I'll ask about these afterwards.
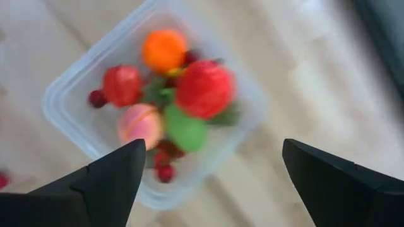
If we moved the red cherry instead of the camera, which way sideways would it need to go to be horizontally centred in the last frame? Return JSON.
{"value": "right"}
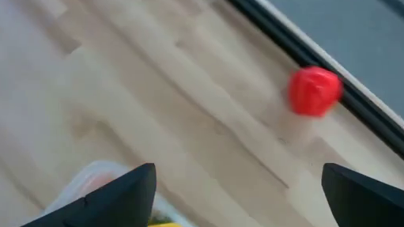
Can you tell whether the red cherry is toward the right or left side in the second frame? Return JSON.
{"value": "right"}
